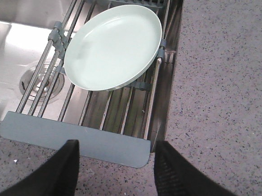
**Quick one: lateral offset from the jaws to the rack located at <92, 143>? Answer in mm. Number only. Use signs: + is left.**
33

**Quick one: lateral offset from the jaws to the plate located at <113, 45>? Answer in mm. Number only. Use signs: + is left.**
9

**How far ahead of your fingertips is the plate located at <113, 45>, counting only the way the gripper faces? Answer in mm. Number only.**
325

